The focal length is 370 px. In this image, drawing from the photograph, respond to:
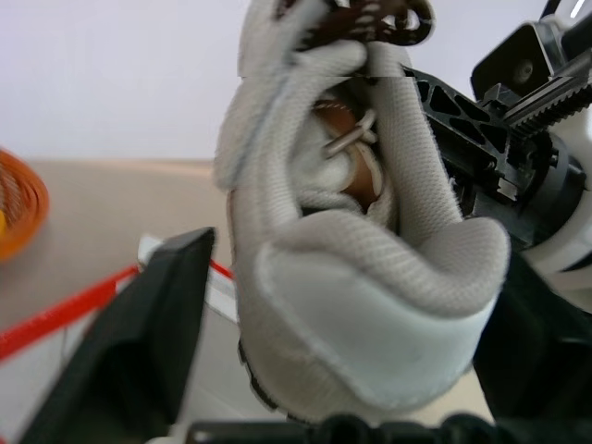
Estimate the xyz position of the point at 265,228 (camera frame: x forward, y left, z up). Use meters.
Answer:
(0.073, 0.006, -0.001)

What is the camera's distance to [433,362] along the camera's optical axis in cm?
6.4

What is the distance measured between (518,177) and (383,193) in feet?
0.182

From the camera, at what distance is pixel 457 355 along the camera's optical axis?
0.065 m

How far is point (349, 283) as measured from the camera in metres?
0.061

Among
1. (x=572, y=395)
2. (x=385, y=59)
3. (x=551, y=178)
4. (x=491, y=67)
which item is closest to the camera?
(x=572, y=395)

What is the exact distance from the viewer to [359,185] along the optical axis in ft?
0.313

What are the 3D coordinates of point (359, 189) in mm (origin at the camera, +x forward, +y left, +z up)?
(96, -17, 9)

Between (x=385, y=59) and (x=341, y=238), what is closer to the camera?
(x=341, y=238)

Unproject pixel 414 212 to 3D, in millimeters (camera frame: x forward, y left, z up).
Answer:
(85, -28, 2)

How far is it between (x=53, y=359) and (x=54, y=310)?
4.4 cm

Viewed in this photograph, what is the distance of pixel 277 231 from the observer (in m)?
0.072

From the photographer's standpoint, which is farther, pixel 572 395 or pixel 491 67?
pixel 491 67

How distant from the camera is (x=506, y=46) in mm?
155

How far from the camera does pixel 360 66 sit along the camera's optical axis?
0.297ft

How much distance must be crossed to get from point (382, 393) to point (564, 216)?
10.5 cm

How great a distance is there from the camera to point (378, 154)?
0.312 ft

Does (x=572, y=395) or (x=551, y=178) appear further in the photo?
(x=551, y=178)

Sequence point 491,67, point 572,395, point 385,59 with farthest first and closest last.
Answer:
point 491,67 > point 385,59 > point 572,395

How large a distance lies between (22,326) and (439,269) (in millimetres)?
255

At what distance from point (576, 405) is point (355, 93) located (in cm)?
8.1

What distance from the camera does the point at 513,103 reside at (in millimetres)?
125
